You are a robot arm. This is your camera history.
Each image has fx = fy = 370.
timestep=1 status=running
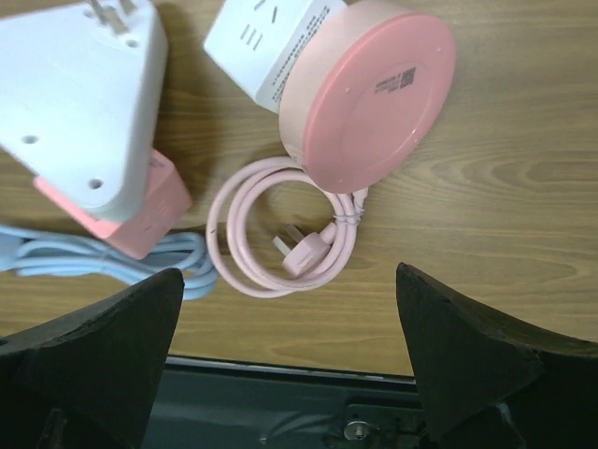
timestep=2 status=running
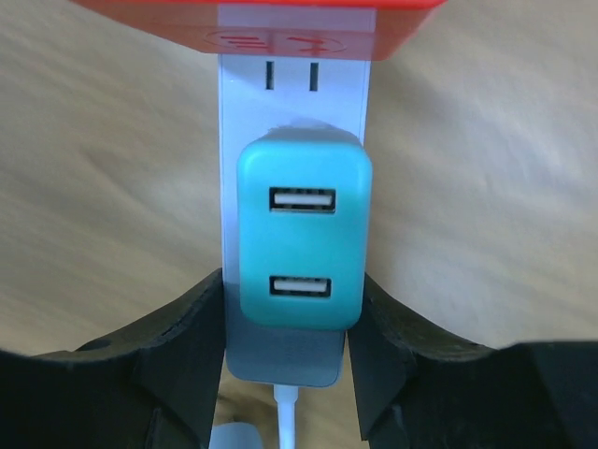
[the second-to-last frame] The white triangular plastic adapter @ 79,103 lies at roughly 20 cm from the camera.
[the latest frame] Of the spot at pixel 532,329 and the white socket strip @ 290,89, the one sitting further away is the spot at pixel 532,329.
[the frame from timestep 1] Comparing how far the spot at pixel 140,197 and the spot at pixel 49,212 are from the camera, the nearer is the spot at pixel 140,197.
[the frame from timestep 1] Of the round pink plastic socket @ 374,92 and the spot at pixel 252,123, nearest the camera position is the round pink plastic socket @ 374,92.
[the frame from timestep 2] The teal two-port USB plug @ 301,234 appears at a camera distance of 9 cm.
